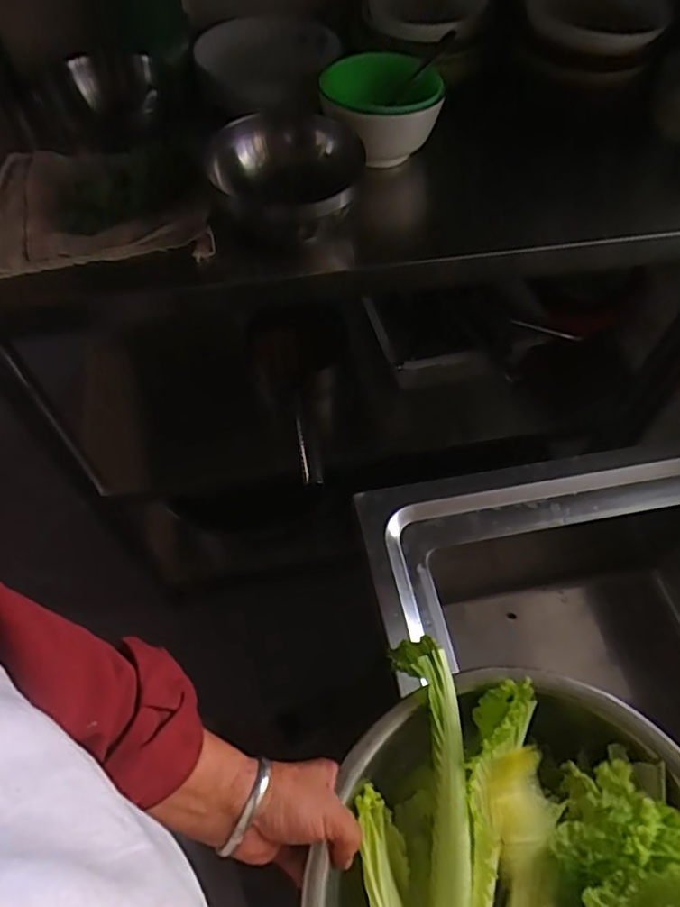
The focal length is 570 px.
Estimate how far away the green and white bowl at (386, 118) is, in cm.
68.2
